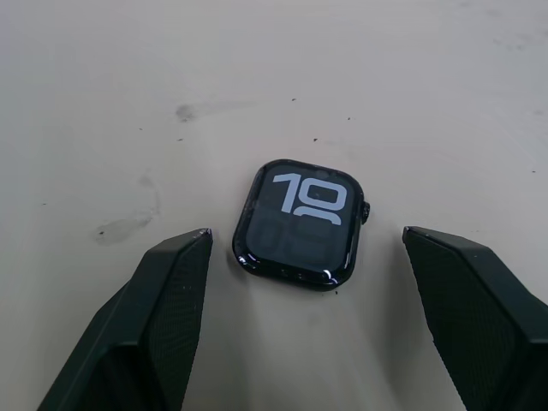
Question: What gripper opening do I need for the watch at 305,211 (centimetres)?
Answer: 3.6

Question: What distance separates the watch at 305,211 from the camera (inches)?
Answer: 4.2

